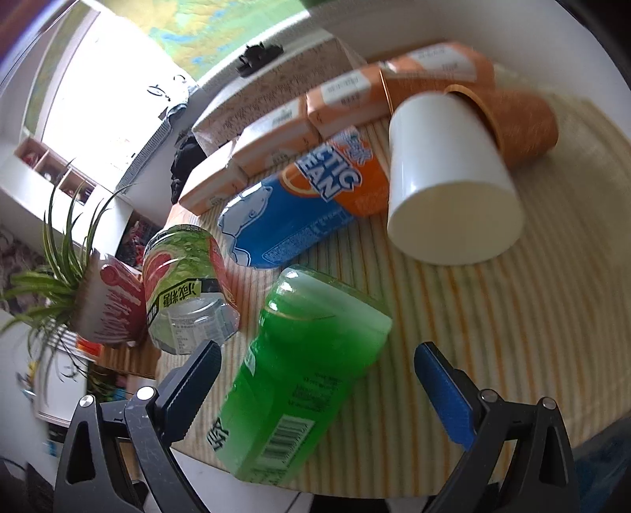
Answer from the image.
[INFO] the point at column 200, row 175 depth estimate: 30.8 cm
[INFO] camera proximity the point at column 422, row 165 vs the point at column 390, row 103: the point at column 422, row 165
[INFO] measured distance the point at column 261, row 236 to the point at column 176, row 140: 187.7 cm
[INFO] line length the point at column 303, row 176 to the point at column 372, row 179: 4.3 cm
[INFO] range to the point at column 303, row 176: 14.6 cm
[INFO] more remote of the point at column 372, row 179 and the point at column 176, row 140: the point at column 176, row 140
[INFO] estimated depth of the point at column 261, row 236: 16.0 cm
